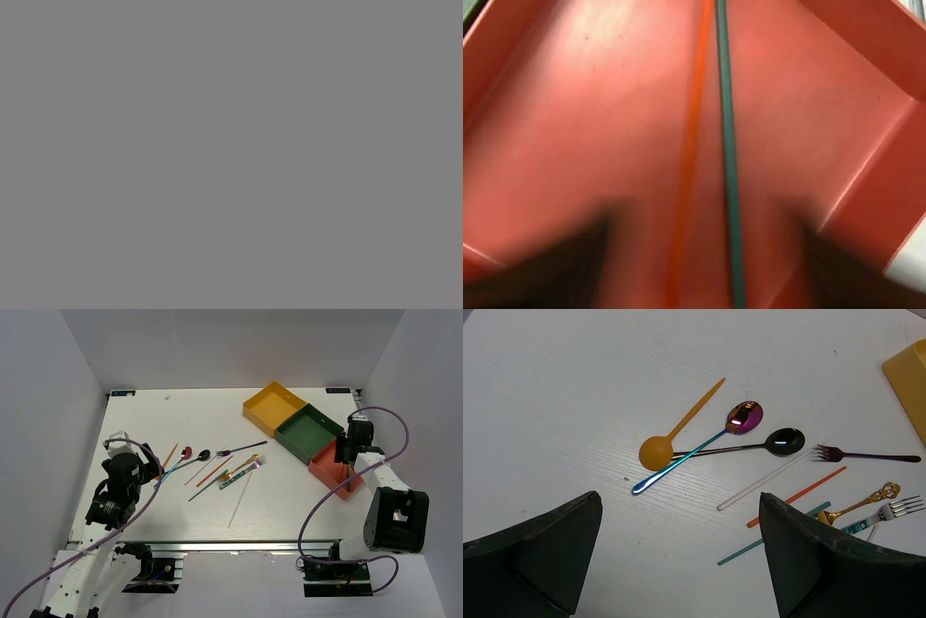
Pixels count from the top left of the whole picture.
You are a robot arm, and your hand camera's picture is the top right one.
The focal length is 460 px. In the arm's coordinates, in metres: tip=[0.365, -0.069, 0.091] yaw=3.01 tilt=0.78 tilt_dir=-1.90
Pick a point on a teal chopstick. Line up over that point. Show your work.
Teal chopstick: at (725, 101)
Spot straight below the gripper: (680, 168)
Error right in the image ≈ 0.022 m
Error up in the image ≈ 0.033 m
Image right, in the arm's axes = (cos(yaw), sin(yaw)) = (cos(3.01), sin(3.01)) = (-0.991, 0.131)
Image up, in the arm's axes = (-sin(yaw), cos(yaw)) = (-0.131, -0.991)
Move = error right * image right + error up * image up = 0.022 * (-0.991, 0.131) + 0.033 * (-0.131, -0.991) = (-0.026, -0.030) m
Target = tip + move = (0.365, -0.069) + (-0.026, -0.030) = (0.339, -0.099) m
Length of the move = sqrt((-0.026)^2 + (-0.030)^2) = 0.040 m
Lined up already (within 0.02 m)? 0.040 >= 0.02, so no
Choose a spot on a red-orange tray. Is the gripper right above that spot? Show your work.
Red-orange tray: at (585, 101)
Spot straight below the gripper: (680, 168)
Error right in the image ≈ -0.045 m
Error up in the image ≈ 0.033 m
Image right, in the arm's axes = (cos(yaw), sin(yaw)) = (cos(3.01), sin(3.01)) = (-0.991, 0.131)
Image up, in the arm's axes = (-sin(yaw), cos(yaw)) = (-0.131, -0.991)
Move = error right * image right + error up * image up = -0.045 * (-0.991, 0.131) + 0.033 * (-0.131, -0.991) = (0.040, -0.039) m
Target = tip + move = (0.365, -0.069) + (0.040, -0.039) = (0.405, -0.108) m
Length of the move = sqrt(0.040^2 + (-0.039)^2) = 0.056 m
Lined up (within 0.02 m)? 0.056 >= 0.02, so no
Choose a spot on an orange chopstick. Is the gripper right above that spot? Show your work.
Orange chopstick: at (694, 101)
Spot straight below the gripper: (680, 168)
Error right in the image ≈ 0.006 m
Error up in the image ≈ 0.033 m
Image right, in the arm's axes = (cos(yaw), sin(yaw)) = (cos(3.01), sin(3.01)) = (-0.991, 0.131)
Image up, in the arm's axes = (-sin(yaw), cos(yaw)) = (-0.131, -0.991)
Move = error right * image right + error up * image up = 0.006 * (-0.991, 0.131) + 0.033 * (-0.131, -0.991) = (-0.010, -0.032) m
Target = tip + move = (0.365, -0.069) + (-0.010, -0.032) = (0.355, -0.101) m
Length of the move = sqrt((-0.010)^2 + (-0.032)^2) = 0.034 m
Lined up (within 0.02 m)? 0.034 >= 0.02, so no
